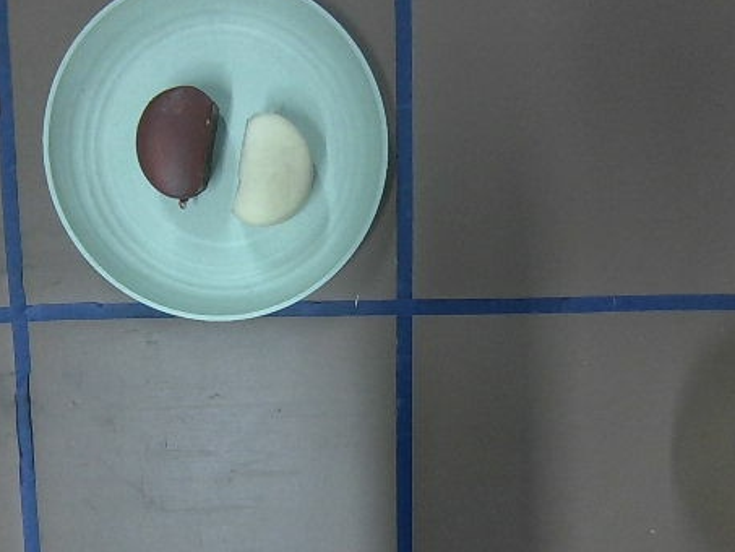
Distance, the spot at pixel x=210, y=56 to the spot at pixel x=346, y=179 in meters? Around 0.109 metres, point to point.
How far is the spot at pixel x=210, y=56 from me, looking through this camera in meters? Close to 0.453 metres.
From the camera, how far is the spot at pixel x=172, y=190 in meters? I'd estimate 0.422 metres.
